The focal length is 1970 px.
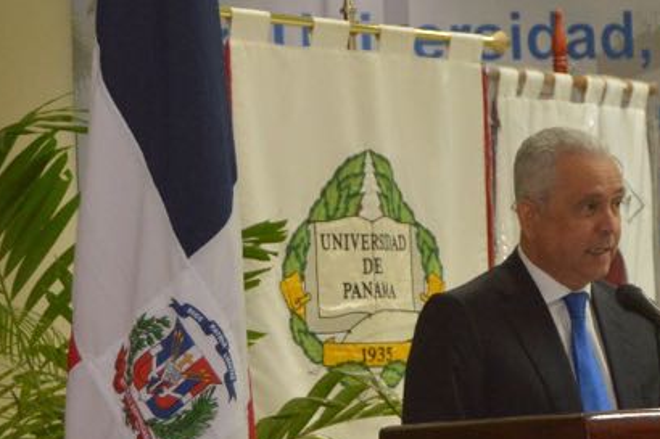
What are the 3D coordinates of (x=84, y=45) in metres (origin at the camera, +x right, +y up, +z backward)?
(-0.99, 0.70, -8.13)

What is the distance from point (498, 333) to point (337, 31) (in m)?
2.50

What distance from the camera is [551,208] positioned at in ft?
10.4

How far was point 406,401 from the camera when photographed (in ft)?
9.73

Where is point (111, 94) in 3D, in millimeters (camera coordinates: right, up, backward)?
(-311, 179, -2873)

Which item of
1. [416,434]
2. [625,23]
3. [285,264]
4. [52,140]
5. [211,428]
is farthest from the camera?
[625,23]

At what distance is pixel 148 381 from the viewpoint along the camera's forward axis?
2748 millimetres

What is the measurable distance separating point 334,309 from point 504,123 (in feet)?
2.51

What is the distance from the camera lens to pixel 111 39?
289 centimetres

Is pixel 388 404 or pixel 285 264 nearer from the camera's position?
pixel 388 404

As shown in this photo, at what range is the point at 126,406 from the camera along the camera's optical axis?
2.74 m

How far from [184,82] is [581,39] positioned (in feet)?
19.1

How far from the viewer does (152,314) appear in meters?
2.77

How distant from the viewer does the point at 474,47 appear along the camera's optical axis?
5625mm

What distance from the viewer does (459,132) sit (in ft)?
18.0

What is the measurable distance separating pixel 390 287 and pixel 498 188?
1.64 ft

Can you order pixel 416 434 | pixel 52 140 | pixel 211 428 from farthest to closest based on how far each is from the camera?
1. pixel 52 140
2. pixel 211 428
3. pixel 416 434

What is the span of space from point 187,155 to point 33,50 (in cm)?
524

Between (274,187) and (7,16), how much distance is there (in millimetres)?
3016

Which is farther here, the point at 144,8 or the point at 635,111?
the point at 635,111

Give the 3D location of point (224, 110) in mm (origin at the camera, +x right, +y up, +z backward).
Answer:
(-152, 158, -2889)

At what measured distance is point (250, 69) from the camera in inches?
202

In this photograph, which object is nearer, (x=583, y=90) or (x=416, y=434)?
(x=416, y=434)
